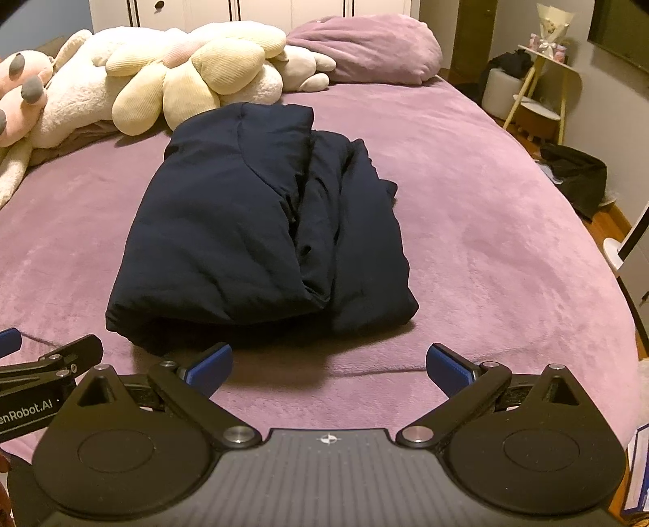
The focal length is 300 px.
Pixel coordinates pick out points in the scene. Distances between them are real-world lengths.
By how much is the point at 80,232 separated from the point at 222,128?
1.099 feet

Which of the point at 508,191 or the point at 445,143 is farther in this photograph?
the point at 445,143

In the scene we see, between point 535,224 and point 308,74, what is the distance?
695 mm

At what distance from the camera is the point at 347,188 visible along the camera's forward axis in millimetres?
315

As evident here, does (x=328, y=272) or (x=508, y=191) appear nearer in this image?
(x=328, y=272)

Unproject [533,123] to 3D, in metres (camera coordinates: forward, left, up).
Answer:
(1.590, -1.463, 1.095)

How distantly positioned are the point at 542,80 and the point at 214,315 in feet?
8.634

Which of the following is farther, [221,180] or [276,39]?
[276,39]

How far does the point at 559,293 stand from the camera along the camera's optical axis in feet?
0.979

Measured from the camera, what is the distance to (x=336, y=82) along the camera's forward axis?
0.789m

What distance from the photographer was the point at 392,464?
4.8 centimetres

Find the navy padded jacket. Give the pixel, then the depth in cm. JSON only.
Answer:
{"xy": [260, 227], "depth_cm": 22.3}

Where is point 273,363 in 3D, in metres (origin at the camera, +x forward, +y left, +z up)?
(0.265, 0.051, -0.080)

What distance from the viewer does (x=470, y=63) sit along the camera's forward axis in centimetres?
249.2

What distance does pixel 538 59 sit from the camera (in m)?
1.221

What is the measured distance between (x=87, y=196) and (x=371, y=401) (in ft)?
2.129

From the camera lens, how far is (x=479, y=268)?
0.330 meters

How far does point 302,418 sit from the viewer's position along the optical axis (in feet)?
0.765
